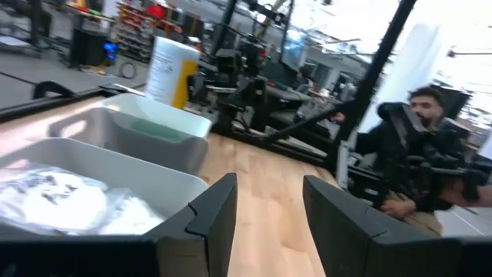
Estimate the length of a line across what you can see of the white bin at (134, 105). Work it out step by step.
Actual size: about 19.6 cm
Opposite edges: (110, 97), (209, 129)
Size in the image = sqrt((209 - 110)^2 + (129 - 97)^2) = 104 px
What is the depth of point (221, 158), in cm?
46.7
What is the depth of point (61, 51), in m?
3.871
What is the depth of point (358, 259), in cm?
6.3
